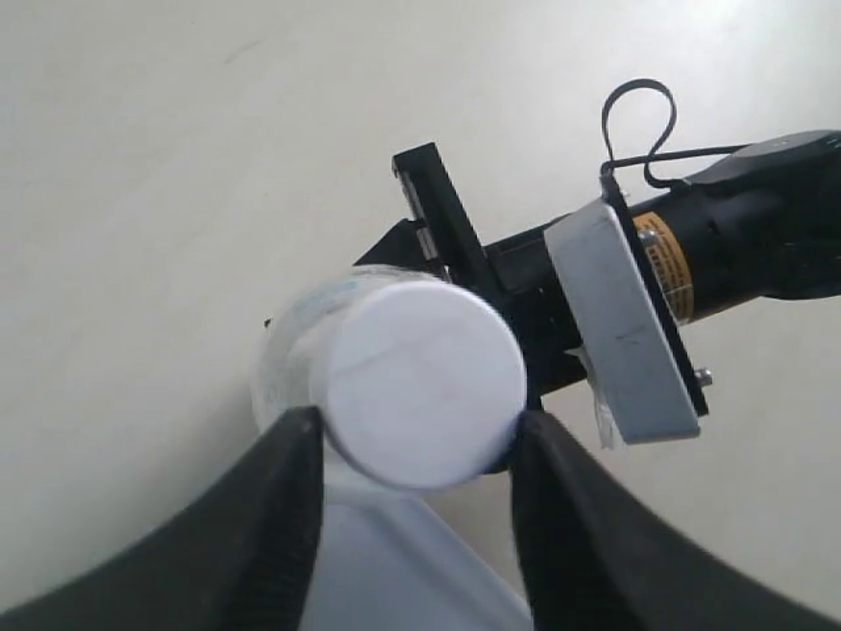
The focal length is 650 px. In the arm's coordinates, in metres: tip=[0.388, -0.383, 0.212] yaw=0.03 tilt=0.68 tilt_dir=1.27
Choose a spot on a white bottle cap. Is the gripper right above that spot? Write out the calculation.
White bottle cap: at (418, 377)
Spot straight below the gripper: (427, 459)
Gap right in the picture ~ -0.006 m
Gap up in the picture ~ 0.013 m
Picture right, in the arm's axes = (cos(yaw), sin(yaw)) = (cos(0.03), sin(0.03)) = (1.000, 0.030)
Picture up, in the arm's axes = (-sin(yaw), cos(yaw)) = (-0.030, 1.000)
Move = gap right * picture right + gap up * picture up = -0.006 * (1.000, 0.030) + 0.013 * (-0.030, 1.000) = (-0.006, 0.013) m
Target = tip + move = (0.388, -0.383) + (-0.006, 0.013) = (0.382, -0.370) m
Distance to move = sqrt((-0.006)**2 + 0.013**2) = 0.014 m
Lined up (within 0.02 m)? 0.014 < 0.02, so yes
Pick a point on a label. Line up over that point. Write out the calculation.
Label: at (666, 257)
Spot straight below the gripper: (427, 459)
Gap right in the picture ~ 0.111 m
Gap up in the picture ~ 0.075 m
Picture right, in the arm's axes = (cos(yaw), sin(yaw)) = (cos(0.03), sin(0.03)) = (1.000, 0.030)
Picture up, in the arm's axes = (-sin(yaw), cos(yaw)) = (-0.030, 1.000)
Move = gap right * picture right + gap up * picture up = 0.111 * (1.000, 0.030) + 0.075 * (-0.030, 1.000) = (0.109, 0.078) m
Target = tip + move = (0.388, -0.383) + (0.109, 0.078) = (0.497, -0.305) m
Distance to move = sqrt(0.109**2 + 0.078**2) = 0.134 m
Lined up before moving (within 0.02 m)? 0.134 >= 0.02, so no
